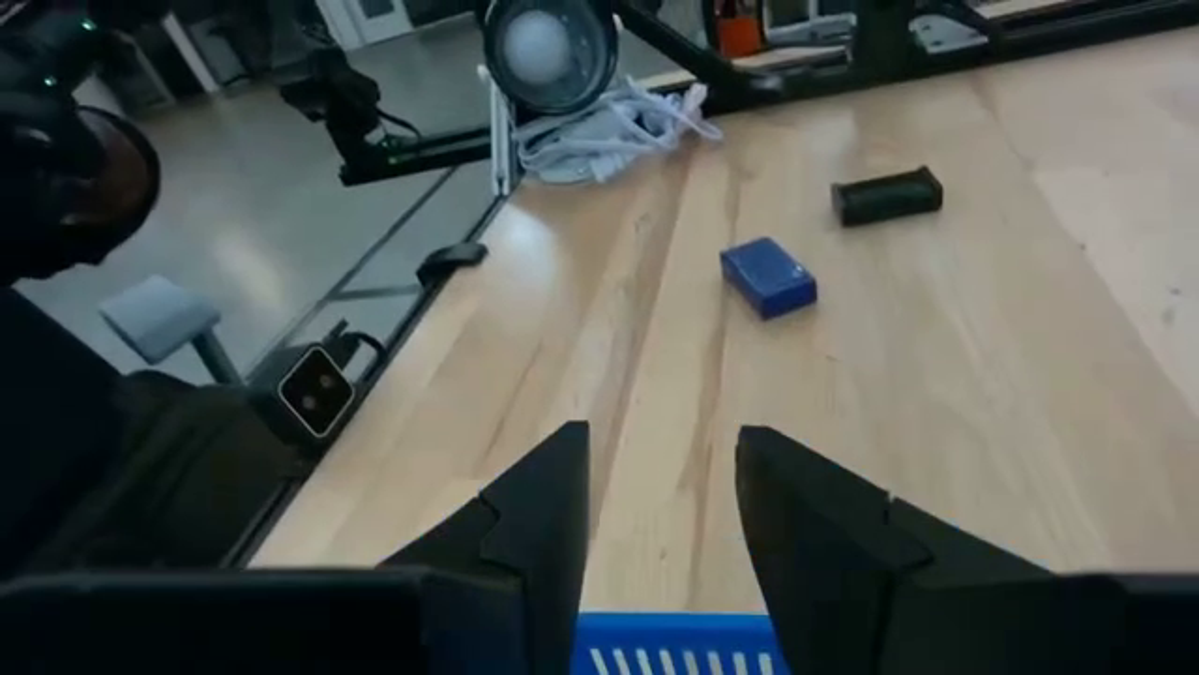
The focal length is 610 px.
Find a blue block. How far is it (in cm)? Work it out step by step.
Pixel: (772, 280)
Edges: (745, 299), (790, 256)
Apparent size = √((790 - 745)² + (299 - 256)²) = 62 px
Physical size ≈ 3.8 cm
Depth = focal length × physical size / apparent size = 610 × 3.8 / 62 = 37.4 cm
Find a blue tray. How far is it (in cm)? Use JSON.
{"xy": [626, 644], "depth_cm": 16.8}
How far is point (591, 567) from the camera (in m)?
0.25
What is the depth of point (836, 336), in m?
0.32
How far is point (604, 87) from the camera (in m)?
0.52
